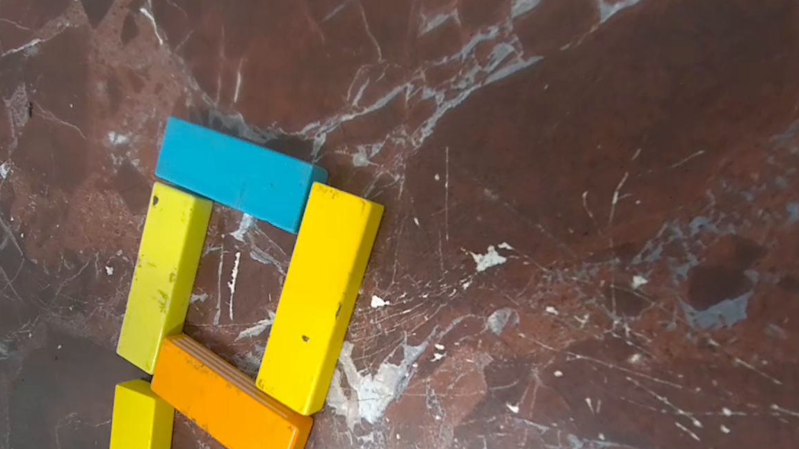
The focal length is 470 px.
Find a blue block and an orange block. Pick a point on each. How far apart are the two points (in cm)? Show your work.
Blue block: pixel (222, 167), depth: about 22.2 cm
Orange block: pixel (208, 390), depth: about 22.7 cm
Offset in the image plane: about 10.0 cm
Depth offset = 22.7 - 22.2 = 0.5 cm
Straight-line distance = sqrt(offset in the image plane^2 + depth offset^2) = sqrt(10.0^2 + 0.5^2) = 10.0 cm
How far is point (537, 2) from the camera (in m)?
0.177
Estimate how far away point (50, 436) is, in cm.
30.1
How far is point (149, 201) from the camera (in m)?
0.262
